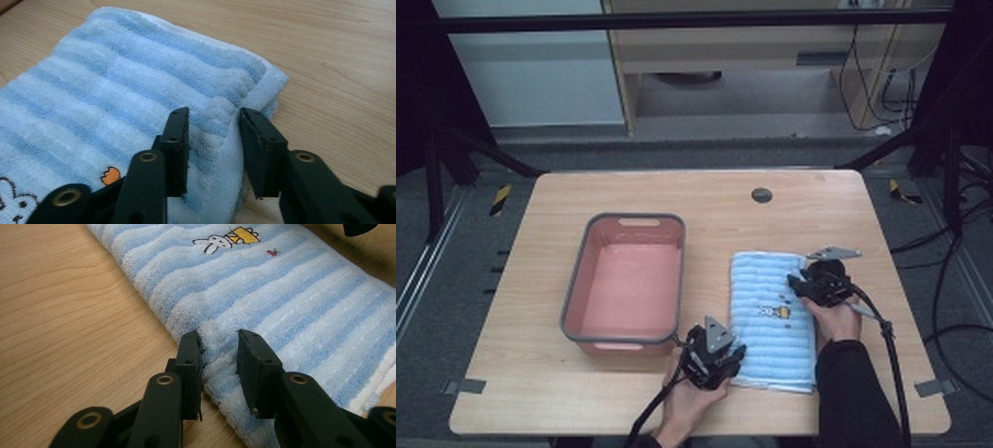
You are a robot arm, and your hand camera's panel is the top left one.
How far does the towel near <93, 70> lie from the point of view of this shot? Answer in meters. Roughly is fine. Looks like 0.12m.
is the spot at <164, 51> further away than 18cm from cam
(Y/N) N
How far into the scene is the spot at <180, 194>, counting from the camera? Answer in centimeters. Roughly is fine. The spot at <180, 194> sits about 7cm away.
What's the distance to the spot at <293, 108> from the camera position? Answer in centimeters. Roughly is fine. The camera is 12cm from the spot at <293, 108>.
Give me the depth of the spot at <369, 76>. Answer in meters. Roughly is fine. Close to 0.13m.
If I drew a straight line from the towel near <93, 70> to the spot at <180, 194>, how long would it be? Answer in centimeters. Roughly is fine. Roughly 9cm.
